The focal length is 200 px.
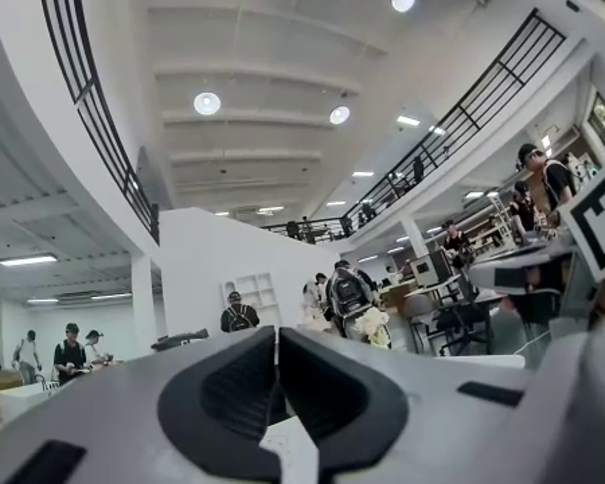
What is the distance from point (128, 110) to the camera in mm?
2556

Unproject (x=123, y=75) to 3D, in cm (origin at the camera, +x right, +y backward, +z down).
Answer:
(-292.3, -194.7, -276.4)

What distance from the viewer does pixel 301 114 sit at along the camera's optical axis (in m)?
6.02

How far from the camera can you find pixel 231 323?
2.99 meters

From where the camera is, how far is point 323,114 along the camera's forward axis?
6324 mm

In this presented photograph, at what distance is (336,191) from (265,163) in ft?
12.64

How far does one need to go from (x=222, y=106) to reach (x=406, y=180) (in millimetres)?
5850

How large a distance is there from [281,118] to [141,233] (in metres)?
5.25

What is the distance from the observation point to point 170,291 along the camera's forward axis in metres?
3.53

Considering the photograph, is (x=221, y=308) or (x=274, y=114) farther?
(x=274, y=114)

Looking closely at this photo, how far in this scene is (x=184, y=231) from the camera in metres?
4.03

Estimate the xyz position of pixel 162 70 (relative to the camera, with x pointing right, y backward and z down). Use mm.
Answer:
(-3084, -3003, -3885)

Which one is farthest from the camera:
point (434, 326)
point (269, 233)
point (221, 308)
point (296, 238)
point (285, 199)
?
point (285, 199)

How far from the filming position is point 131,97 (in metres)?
2.36

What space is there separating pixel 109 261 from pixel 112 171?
6.293 feet

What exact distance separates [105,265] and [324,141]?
8.02 m

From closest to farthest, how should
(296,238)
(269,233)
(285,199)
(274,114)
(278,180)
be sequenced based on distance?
(269,233), (274,114), (296,238), (278,180), (285,199)

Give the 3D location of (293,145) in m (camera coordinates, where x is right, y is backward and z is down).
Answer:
(-0.280, -7.287, -3.691)

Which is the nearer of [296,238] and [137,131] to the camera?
[137,131]

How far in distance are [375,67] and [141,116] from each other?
254.46 inches

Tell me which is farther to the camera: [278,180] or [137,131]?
[278,180]

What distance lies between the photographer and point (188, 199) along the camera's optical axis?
7.83 meters

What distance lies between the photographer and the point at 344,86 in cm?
511.1
